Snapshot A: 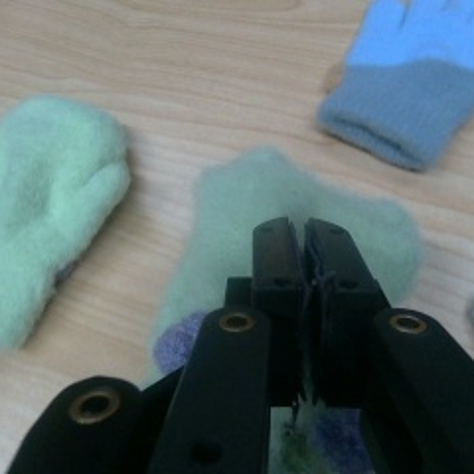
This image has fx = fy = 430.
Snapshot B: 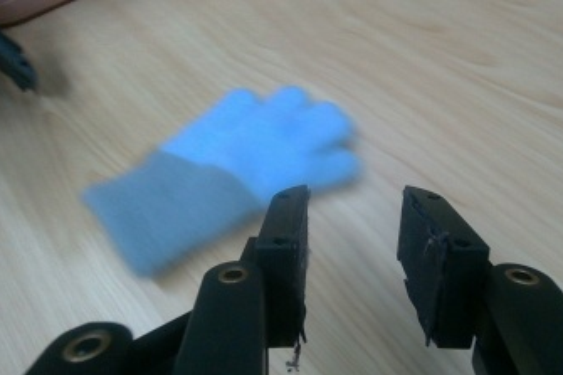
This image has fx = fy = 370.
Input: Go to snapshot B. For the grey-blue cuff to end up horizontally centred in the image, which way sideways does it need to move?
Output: Right
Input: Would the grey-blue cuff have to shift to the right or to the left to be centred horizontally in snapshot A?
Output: Left
